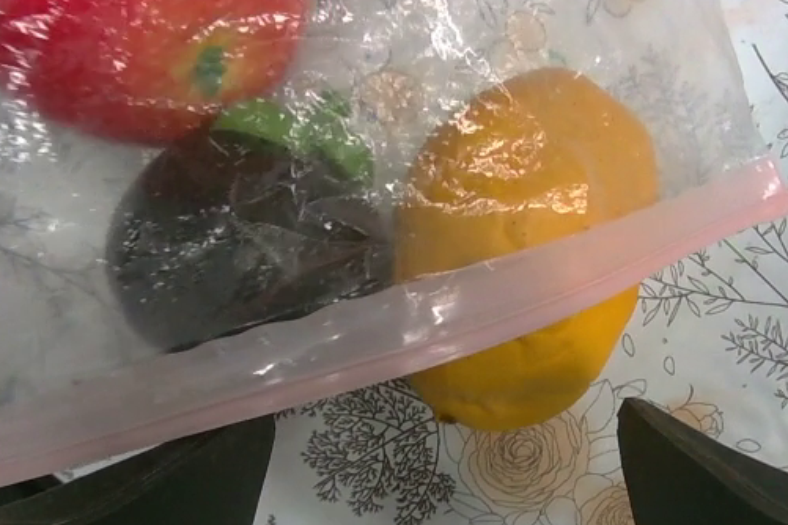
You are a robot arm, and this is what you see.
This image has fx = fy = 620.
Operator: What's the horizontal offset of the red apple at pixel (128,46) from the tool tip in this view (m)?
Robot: 0.083 metres left, more or less.
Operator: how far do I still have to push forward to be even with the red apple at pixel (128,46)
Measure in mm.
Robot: 79 millimetres along the approach axis.
